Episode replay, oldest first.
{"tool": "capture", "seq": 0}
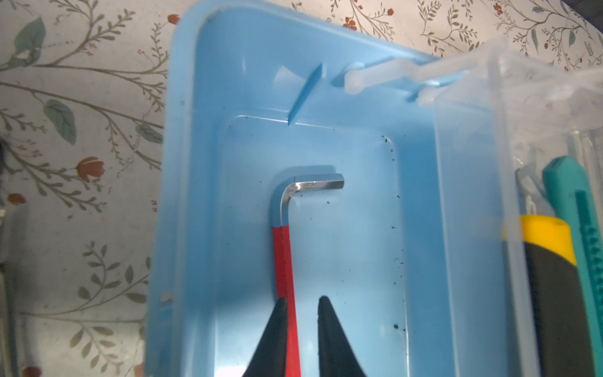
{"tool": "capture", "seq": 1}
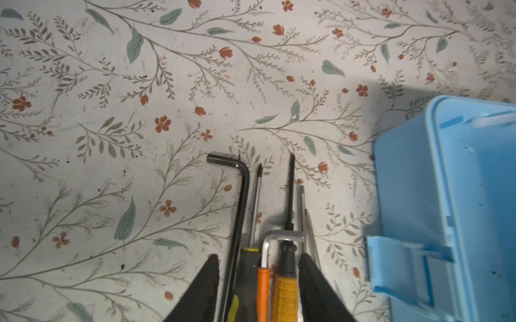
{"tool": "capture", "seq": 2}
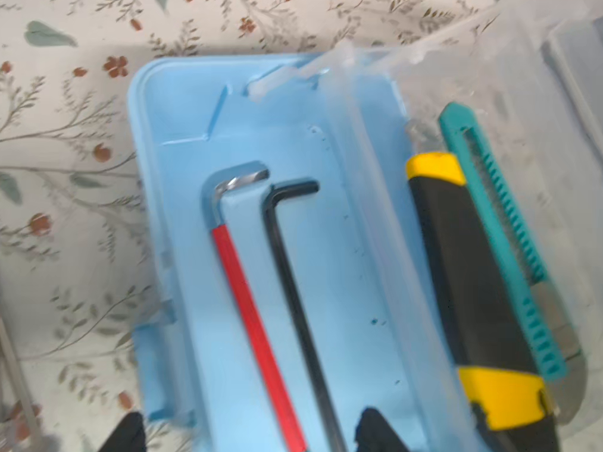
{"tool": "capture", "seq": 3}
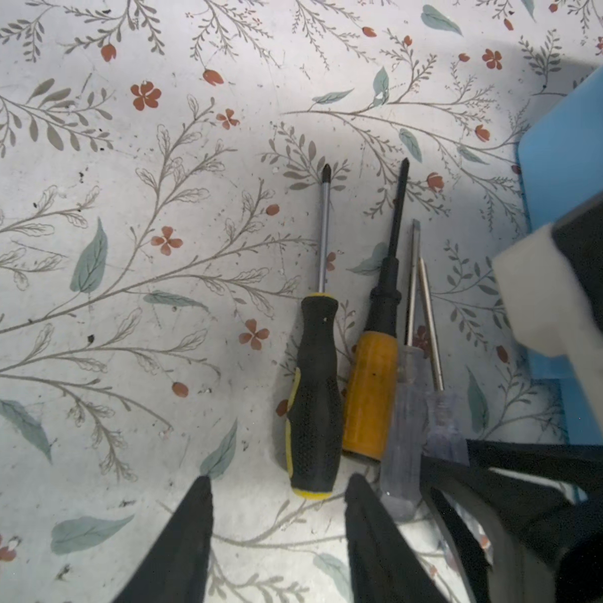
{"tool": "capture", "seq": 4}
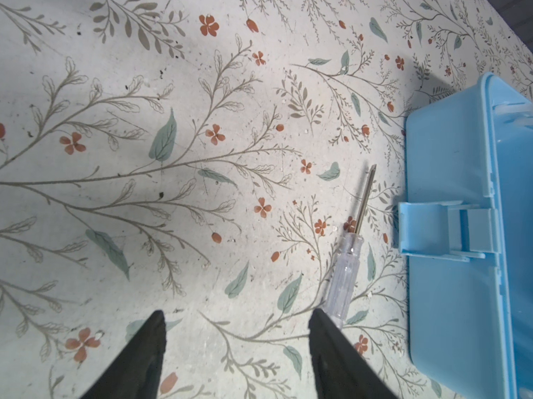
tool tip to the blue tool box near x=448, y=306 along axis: 8 cm
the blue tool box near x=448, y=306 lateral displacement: Right by 18 cm
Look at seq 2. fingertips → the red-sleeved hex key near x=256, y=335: 14 cm
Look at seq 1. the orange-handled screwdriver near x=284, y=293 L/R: Right
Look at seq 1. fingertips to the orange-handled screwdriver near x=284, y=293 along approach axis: 3 cm
